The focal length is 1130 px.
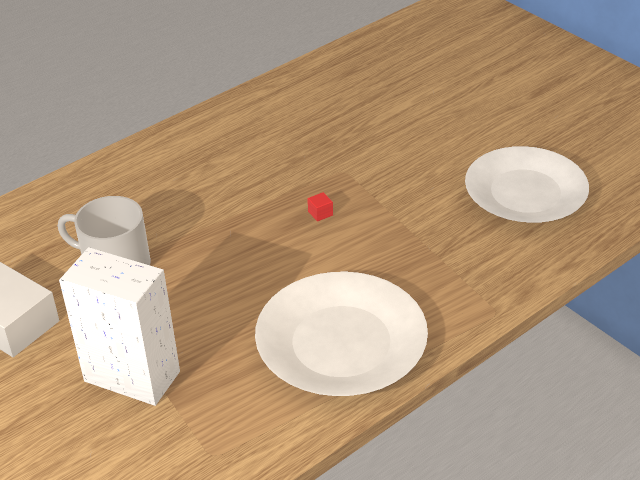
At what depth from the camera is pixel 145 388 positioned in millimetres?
1335

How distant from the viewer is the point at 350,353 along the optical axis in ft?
4.60

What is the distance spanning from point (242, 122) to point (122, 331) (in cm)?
59.3

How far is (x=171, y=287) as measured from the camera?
150.5 centimetres

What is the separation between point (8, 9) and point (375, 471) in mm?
1963

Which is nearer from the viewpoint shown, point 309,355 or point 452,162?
point 309,355

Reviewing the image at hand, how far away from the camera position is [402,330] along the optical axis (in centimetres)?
142.0

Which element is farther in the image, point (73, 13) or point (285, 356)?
point (73, 13)

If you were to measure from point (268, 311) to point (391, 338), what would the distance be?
0.526ft

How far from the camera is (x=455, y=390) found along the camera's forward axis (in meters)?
2.15

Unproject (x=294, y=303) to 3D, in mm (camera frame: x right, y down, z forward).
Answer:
(-33, 82, 1458)

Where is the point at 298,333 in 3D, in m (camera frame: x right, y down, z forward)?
(-0.027, 0.119, 1.429)

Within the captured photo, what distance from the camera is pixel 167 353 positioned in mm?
1344

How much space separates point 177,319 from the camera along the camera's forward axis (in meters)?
1.46

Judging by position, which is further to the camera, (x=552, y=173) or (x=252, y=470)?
(x=552, y=173)

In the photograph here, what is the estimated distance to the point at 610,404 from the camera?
6.945 ft

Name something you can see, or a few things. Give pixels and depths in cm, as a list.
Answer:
- block [320,206]: 158.4 cm
- mug [108,224]: 154.8 cm

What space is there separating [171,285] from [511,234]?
474 mm
